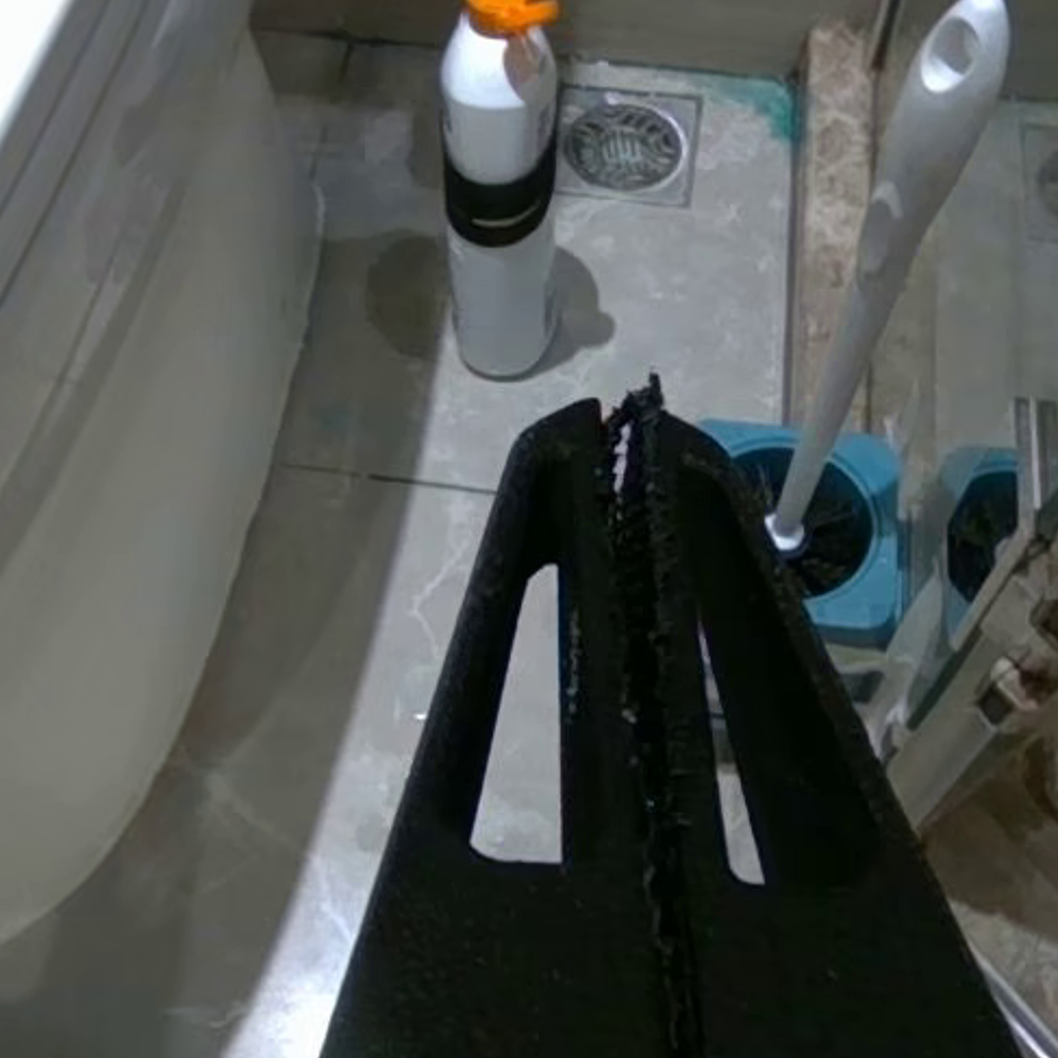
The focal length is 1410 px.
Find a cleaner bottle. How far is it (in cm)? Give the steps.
Location: (494, 64)
Endpoints: (446, 172), (552, 172)
Apparent span = 552 - 446 = 106 px
True span ≈ 5.3 cm
Depth = focal length · true span / apparent span = 1410 · 5.3 / 106 = 70.5 cm
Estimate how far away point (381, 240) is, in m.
0.909
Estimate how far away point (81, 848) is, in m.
0.681
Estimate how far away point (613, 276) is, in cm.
85.2
